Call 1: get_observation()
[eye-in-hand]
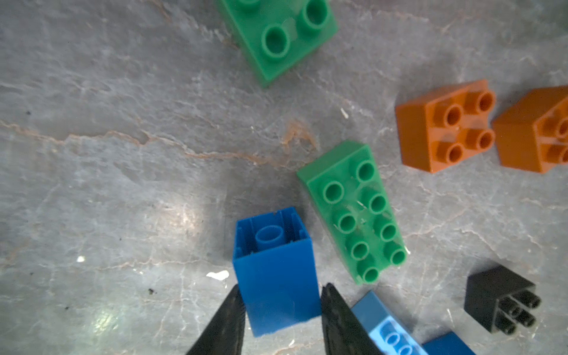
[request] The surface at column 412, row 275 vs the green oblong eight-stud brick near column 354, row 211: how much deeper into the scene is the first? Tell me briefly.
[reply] 4.6 cm.
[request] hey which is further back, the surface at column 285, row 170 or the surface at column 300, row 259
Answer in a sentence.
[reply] The surface at column 285, row 170 is deeper.
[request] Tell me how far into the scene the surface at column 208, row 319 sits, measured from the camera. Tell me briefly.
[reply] Estimated at 11.6 cm.
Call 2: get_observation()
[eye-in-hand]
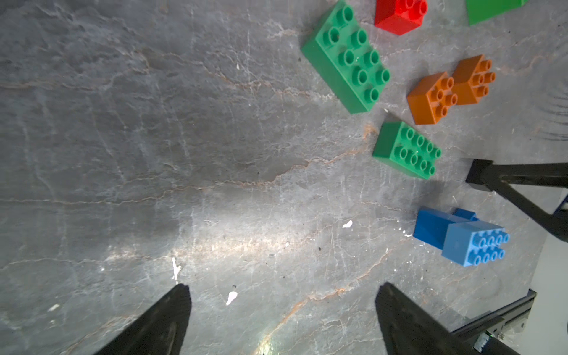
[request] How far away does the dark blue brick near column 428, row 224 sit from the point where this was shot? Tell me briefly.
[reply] Estimated at 22.0 cm.
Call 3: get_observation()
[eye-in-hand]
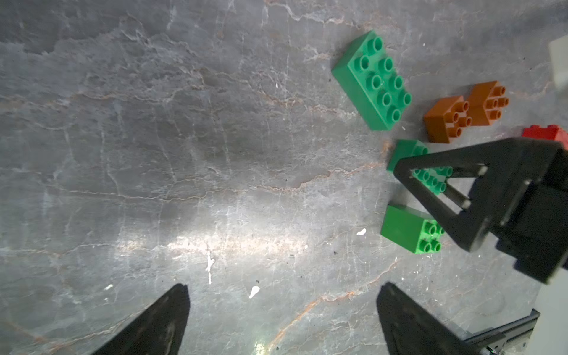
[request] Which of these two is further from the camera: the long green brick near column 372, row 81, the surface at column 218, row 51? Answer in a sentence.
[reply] The long green brick near column 372, row 81 is further away.
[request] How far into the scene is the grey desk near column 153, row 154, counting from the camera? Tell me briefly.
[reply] 11.9 cm, roughly.
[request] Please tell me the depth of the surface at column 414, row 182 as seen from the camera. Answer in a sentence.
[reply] It's about 16.5 cm away.
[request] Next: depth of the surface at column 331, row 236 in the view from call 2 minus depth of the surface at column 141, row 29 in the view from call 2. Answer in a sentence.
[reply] I'd say 8.0 cm.
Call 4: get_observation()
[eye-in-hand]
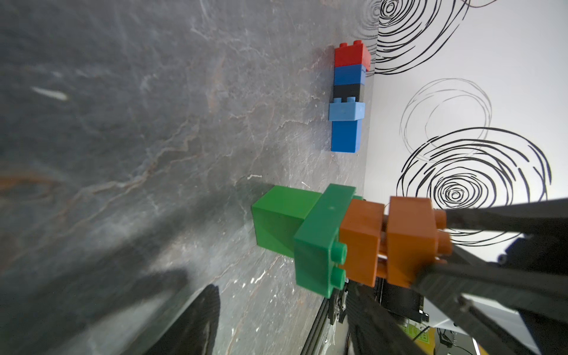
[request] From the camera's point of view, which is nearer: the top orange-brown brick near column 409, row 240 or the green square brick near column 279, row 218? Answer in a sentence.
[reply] The nearer one is the top orange-brown brick.
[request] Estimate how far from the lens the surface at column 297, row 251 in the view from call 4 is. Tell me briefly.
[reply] About 10.0 cm.
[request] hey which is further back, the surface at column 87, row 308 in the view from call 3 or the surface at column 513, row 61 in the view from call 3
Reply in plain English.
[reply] Probably the surface at column 513, row 61 in the view from call 3.
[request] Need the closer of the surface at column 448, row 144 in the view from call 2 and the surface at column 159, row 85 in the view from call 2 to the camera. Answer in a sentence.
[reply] The surface at column 159, row 85 in the view from call 2 is closer to the camera.
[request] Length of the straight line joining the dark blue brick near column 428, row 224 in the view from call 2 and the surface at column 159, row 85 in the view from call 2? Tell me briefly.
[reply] ~27.3 cm
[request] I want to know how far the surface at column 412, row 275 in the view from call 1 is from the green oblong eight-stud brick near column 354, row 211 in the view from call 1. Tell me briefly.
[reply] Around 8.8 cm.
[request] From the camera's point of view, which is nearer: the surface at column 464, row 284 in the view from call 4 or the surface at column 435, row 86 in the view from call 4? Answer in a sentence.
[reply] It looks like the surface at column 464, row 284 in the view from call 4 is nearer.
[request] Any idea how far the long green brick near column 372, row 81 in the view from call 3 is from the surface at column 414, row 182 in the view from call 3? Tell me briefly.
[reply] ~8.5 cm
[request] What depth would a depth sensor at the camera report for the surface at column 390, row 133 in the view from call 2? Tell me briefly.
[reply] Roughly 17.3 cm from the viewpoint.
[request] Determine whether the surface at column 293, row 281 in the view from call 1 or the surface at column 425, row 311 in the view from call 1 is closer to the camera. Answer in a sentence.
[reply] The surface at column 293, row 281 in the view from call 1 sits closer.
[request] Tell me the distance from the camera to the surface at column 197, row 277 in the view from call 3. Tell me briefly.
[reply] Estimated at 14.4 cm.
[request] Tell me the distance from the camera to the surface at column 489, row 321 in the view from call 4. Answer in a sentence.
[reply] The camera is 8.4 cm from the surface at column 489, row 321 in the view from call 4.
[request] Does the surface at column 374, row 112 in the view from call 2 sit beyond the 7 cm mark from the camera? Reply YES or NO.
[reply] YES
